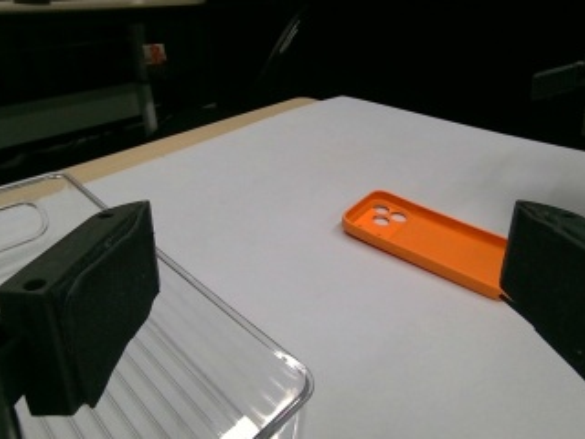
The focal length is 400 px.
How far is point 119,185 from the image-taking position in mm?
431

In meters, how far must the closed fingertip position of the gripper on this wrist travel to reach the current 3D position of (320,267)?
0.212

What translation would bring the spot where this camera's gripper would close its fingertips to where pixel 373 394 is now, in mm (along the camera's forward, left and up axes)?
(113, -33, -93)

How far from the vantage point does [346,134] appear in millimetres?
583

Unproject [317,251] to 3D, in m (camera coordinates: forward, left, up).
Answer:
(0.339, -0.021, -0.027)

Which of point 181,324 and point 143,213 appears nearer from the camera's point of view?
point 143,213

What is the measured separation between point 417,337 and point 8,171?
210.1 centimetres

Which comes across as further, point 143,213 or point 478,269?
point 478,269

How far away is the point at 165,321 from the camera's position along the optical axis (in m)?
0.269

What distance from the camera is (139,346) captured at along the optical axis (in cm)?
25.0

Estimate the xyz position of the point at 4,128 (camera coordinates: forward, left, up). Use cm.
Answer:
(148.1, 106.5, 33.6)

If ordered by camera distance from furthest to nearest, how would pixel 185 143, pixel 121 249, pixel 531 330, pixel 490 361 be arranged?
pixel 185 143 > pixel 531 330 > pixel 490 361 > pixel 121 249

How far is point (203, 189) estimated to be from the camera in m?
0.430

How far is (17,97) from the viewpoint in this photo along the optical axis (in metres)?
1.650

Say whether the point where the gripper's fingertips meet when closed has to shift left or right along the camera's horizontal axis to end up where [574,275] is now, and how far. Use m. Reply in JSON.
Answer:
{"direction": "right", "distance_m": 0.040}

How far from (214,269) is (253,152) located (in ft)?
0.773

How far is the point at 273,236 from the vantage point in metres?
0.357

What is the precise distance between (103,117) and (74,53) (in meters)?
0.313

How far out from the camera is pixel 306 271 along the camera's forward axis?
1.039 feet

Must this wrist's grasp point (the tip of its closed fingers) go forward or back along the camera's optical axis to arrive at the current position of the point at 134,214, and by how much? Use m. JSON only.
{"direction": "back", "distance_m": 0.025}

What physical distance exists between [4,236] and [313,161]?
1.066 feet

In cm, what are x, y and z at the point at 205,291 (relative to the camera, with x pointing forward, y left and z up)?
(19.6, 4.3, -3.6)

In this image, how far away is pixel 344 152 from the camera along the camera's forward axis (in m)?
0.524

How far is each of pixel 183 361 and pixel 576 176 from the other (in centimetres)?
49.9

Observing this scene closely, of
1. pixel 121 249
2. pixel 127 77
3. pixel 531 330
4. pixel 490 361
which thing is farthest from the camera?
pixel 127 77

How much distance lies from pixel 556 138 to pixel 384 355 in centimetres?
69.1

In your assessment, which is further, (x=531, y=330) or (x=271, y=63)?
(x=271, y=63)
